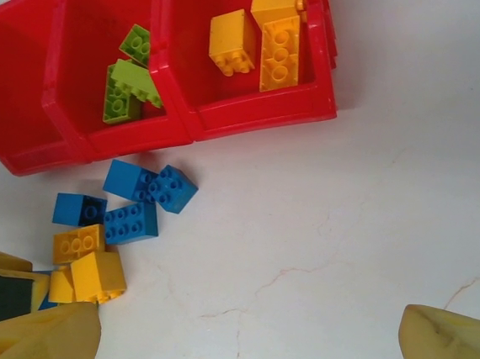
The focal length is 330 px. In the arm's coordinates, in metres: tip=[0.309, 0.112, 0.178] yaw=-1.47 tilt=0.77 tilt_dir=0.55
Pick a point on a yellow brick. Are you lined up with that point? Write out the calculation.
Yellow brick: pixel (232, 37)
Going straight down, the gripper lands at: (336, 291)
Error right in the picture ~ -0.069 m
Error up in the picture ~ 0.206 m
Picture right, in the arm's axes = (cos(yaw), sin(yaw)) = (cos(-1.47), sin(-1.47)) = (0.101, -0.995)
Picture up, in the arm's axes = (-sin(yaw), cos(yaw)) = (0.995, 0.101)
Move = error right * picture right + error up * picture up = -0.069 * (0.101, -0.995) + 0.206 * (0.995, 0.101) = (0.198, 0.089) m
Target = tip + move = (0.309, 0.112) + (0.198, 0.089) = (0.507, 0.201) m
Distance to move = sqrt(0.198**2 + 0.089**2) = 0.217 m
Lined up (within 0.02 m)? 0.217 >= 0.02, so no
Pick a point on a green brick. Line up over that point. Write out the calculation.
Green brick: pixel (122, 107)
Going straight down, the gripper lands at: (336, 291)
Error right in the picture ~ -0.195 m
Error up in the picture ~ 0.172 m
Picture right, in the arm's axes = (cos(yaw), sin(yaw)) = (cos(-1.47), sin(-1.47)) = (0.101, -0.995)
Picture up, in the arm's axes = (-sin(yaw), cos(yaw)) = (0.995, 0.101)
Move = error right * picture right + error up * picture up = -0.195 * (0.101, -0.995) + 0.172 * (0.995, 0.101) = (0.151, 0.211) m
Target = tip + move = (0.309, 0.112) + (0.151, 0.211) = (0.460, 0.323) m
Distance to move = sqrt(0.151**2 + 0.211**2) = 0.259 m
Lined up to begin with (within 0.02 m)? 0.259 >= 0.02, so no
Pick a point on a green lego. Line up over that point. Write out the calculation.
Green lego: pixel (135, 46)
Going straight down, the gripper lands at: (336, 291)
Error right in the picture ~ -0.189 m
Error up in the picture ~ 0.242 m
Picture right, in the arm's axes = (cos(yaw), sin(yaw)) = (cos(-1.47), sin(-1.47)) = (0.101, -0.995)
Picture up, in the arm's axes = (-sin(yaw), cos(yaw)) = (0.995, 0.101)
Move = error right * picture right + error up * picture up = -0.189 * (0.101, -0.995) + 0.242 * (0.995, 0.101) = (0.222, 0.212) m
Target = tip + move = (0.309, 0.112) + (0.222, 0.212) = (0.531, 0.324) m
Distance to move = sqrt(0.222**2 + 0.212**2) = 0.307 m
Lined up to begin with (within 0.02 m)? 0.307 >= 0.02, so no
